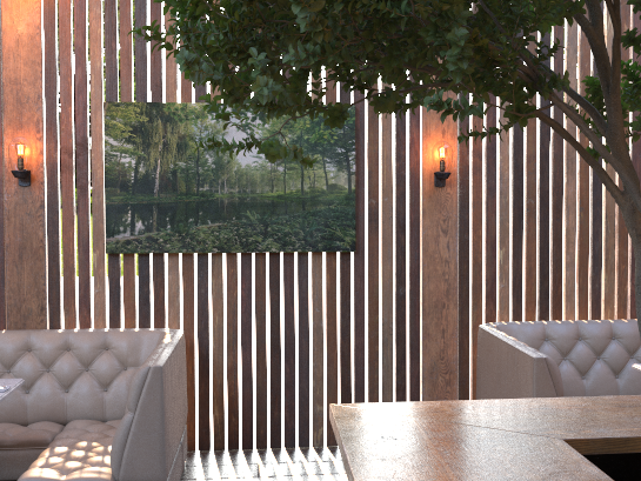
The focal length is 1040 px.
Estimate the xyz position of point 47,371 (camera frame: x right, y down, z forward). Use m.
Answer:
(-1.73, 0.83, 6.83)

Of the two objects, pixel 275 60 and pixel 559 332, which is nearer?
pixel 275 60

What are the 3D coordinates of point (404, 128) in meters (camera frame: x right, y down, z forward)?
(0.58, -0.77, 7.14)

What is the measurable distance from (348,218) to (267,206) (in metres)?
0.55

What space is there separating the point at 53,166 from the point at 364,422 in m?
4.38

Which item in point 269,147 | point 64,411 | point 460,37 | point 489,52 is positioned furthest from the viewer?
point 64,411

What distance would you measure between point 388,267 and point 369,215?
1.25 feet

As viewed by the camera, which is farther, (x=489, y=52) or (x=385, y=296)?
(x=385, y=296)

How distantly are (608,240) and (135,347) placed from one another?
332 centimetres

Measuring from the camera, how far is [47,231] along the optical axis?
7040mm

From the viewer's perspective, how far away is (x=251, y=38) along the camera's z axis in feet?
8.65

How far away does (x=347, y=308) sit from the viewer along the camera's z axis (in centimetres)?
716

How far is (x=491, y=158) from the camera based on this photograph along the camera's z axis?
7.18 m

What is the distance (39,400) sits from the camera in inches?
266

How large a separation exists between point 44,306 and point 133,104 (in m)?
1.45

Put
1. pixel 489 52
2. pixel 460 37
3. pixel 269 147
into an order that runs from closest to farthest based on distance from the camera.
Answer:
pixel 460 37
pixel 489 52
pixel 269 147

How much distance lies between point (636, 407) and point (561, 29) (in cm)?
436

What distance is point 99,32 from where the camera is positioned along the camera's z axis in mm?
7010

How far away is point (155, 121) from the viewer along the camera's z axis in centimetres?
698

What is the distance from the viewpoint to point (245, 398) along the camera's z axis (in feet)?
23.4

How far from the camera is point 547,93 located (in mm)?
2538

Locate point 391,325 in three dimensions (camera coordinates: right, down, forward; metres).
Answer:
(0.49, 0.59, 7.18)

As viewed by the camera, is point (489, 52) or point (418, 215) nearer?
point (489, 52)
